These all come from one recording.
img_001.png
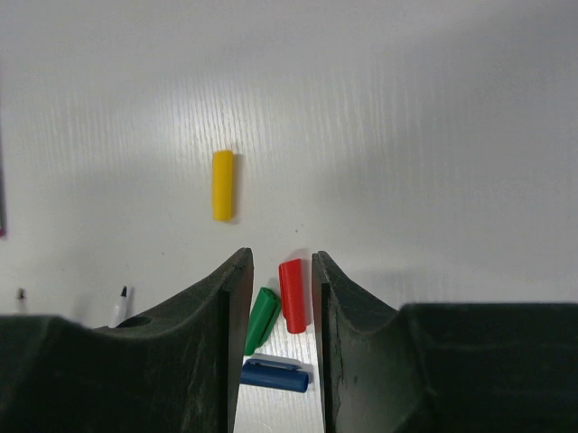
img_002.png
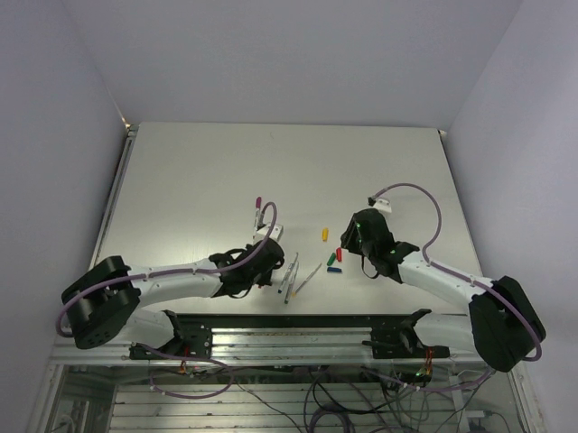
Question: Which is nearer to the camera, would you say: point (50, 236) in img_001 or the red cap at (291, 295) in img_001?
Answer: The red cap at (291, 295) in img_001.

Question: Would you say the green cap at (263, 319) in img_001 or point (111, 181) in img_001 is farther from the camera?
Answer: Point (111, 181) in img_001.

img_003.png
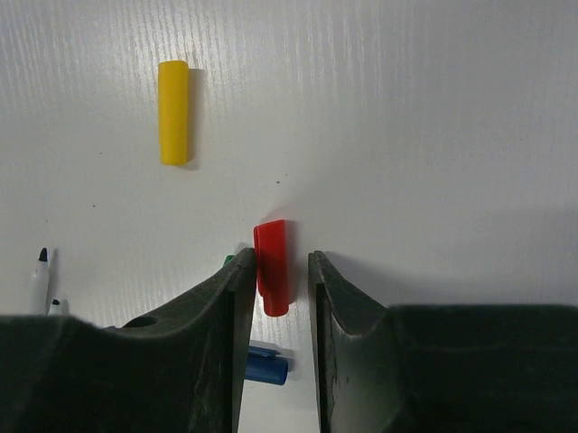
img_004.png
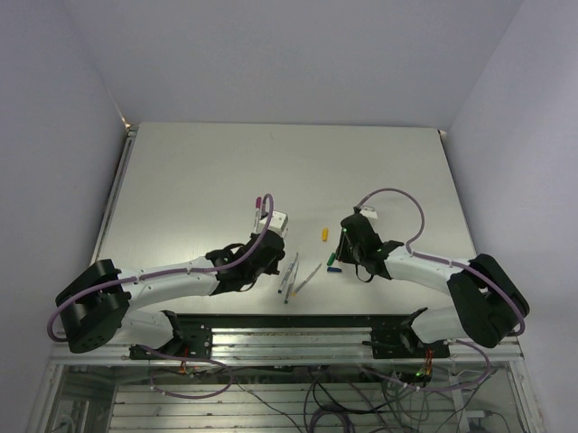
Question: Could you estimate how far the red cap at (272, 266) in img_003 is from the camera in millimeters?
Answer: 146 millimetres.

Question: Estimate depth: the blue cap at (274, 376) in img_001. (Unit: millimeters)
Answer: 203 millimetres.

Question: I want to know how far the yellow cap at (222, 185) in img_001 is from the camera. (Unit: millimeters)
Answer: 208 millimetres.

